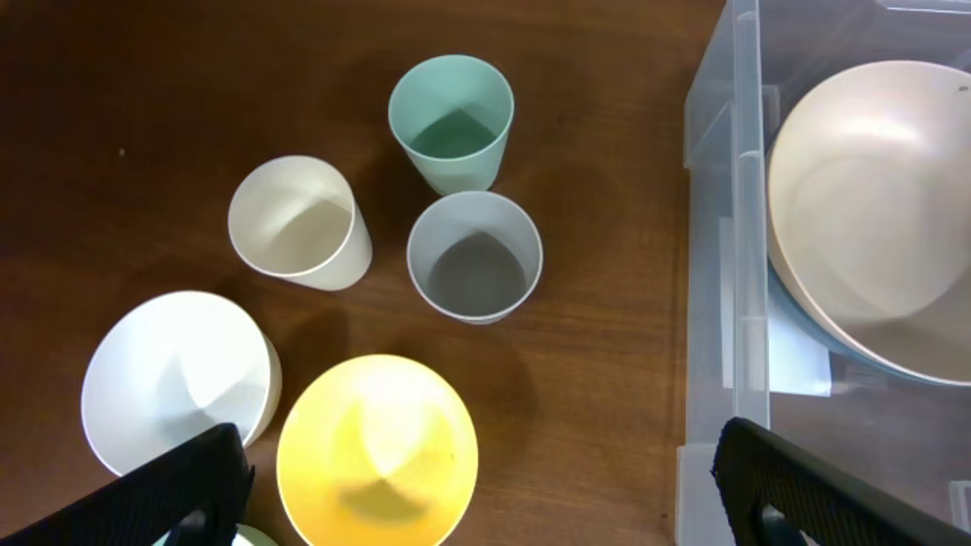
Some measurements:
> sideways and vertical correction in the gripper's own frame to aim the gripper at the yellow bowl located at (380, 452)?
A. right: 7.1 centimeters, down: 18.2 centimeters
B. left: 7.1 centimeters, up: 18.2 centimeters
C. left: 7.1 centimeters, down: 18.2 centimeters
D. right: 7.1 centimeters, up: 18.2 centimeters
C
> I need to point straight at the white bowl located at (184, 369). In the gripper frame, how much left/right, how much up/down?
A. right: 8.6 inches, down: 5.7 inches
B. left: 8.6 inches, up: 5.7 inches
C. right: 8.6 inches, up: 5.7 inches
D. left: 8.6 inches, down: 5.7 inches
D
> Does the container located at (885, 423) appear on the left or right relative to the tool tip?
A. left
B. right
B
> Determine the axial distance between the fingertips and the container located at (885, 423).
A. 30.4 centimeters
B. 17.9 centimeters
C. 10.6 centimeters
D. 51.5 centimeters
B
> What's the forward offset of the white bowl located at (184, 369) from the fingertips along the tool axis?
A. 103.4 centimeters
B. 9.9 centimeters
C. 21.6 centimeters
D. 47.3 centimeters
C
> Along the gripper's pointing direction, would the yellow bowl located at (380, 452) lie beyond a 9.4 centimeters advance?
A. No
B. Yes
B
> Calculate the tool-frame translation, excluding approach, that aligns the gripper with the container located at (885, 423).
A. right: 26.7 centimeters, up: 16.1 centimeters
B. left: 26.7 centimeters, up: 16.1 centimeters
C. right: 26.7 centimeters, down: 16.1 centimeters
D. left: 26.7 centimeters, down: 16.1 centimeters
C
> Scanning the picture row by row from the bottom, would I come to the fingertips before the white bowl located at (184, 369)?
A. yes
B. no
A
